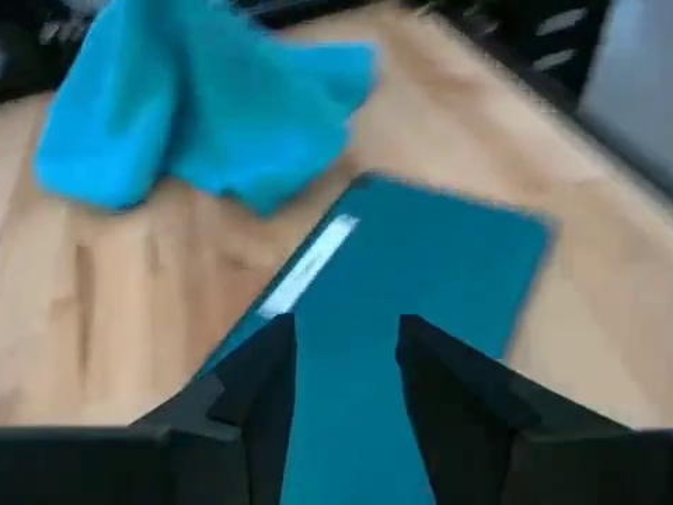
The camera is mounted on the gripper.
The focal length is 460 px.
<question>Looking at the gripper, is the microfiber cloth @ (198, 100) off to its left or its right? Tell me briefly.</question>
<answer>Hmm, left.</answer>
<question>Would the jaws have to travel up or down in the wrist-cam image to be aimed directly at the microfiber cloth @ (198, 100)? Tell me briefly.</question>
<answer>The answer is up.</answer>
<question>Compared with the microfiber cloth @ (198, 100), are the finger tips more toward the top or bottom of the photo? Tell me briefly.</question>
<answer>The finger tips are nearer the bottom of the photo than the microfiber cloth @ (198, 100).</answer>
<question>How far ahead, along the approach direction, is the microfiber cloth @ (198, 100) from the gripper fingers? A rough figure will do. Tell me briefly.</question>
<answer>About 21 centimeters, forward only.</answer>
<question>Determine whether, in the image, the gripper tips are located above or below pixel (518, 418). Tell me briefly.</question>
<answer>The gripper tips appear above pixel (518, 418) in the image.</answer>
